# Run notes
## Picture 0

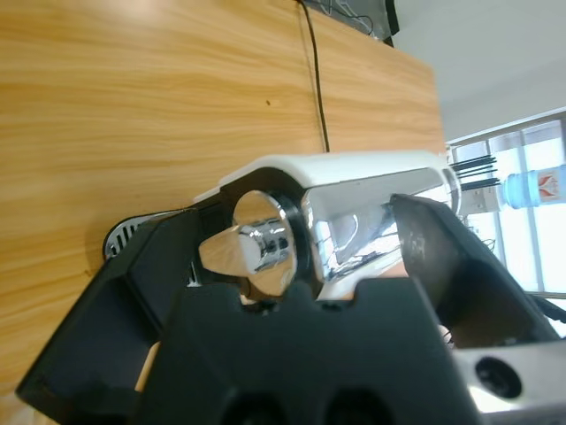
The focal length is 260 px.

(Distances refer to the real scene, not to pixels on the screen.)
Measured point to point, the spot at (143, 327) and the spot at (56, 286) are 0.209 meters apart.
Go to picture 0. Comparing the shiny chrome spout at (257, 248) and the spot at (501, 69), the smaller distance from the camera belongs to the shiny chrome spout at (257, 248).
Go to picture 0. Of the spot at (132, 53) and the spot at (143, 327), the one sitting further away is the spot at (132, 53).
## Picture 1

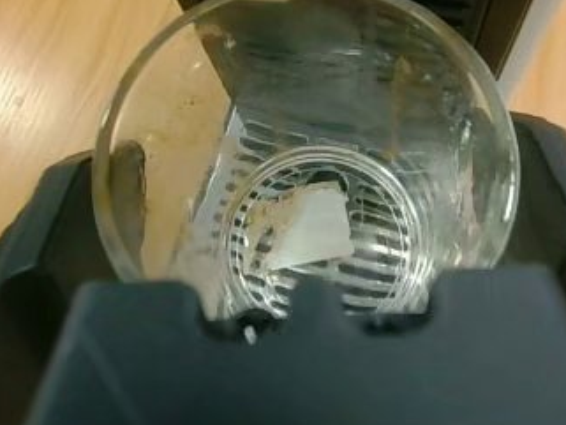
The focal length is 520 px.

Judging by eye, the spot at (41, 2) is 0.255 meters from the camera.
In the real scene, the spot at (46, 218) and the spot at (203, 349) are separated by 0.051 meters, point to point.
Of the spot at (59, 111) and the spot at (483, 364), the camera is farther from the spot at (59, 111).
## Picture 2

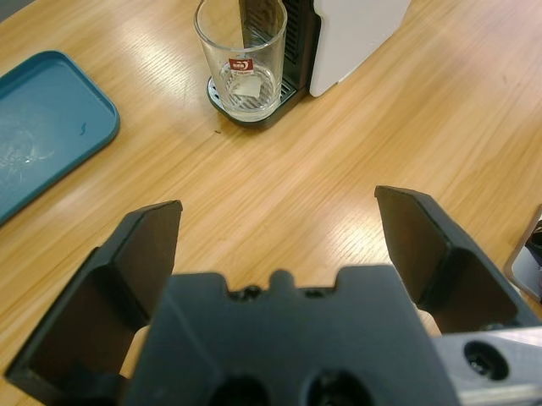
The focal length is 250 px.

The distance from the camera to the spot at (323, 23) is 0.214 meters.
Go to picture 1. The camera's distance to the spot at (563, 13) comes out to 0.213 meters.
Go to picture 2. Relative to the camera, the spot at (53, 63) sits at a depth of 0.307 meters.
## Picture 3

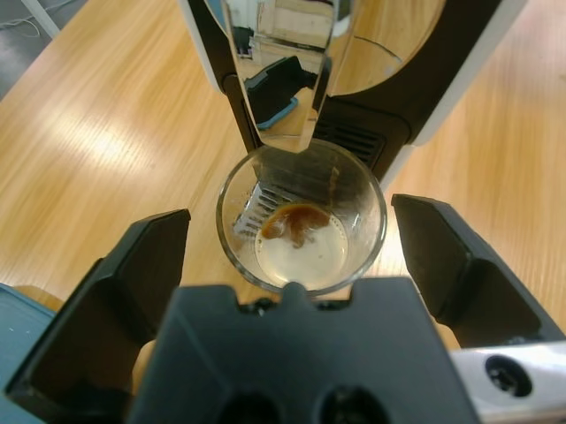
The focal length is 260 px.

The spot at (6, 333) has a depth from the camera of 0.202 meters.
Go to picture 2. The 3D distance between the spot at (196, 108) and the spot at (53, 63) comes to 0.198 meters.
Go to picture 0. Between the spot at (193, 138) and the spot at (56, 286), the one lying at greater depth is the spot at (193, 138).
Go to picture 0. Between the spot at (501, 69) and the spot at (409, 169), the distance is 2.485 meters.
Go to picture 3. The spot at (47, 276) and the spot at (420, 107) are 0.291 meters apart.
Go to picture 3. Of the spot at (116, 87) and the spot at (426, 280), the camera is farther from the spot at (116, 87).
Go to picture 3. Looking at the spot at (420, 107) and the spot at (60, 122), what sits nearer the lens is the spot at (420, 107).
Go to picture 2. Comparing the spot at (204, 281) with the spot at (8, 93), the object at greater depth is the spot at (8, 93).
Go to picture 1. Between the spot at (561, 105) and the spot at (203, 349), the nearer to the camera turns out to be the spot at (203, 349).
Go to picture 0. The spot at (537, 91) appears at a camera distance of 1.756 meters.
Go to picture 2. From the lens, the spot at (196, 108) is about 0.298 meters away.
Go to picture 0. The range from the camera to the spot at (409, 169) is 0.201 meters.
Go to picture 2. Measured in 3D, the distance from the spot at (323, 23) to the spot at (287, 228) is 0.186 meters.
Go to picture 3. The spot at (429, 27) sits 0.064 meters from the camera.
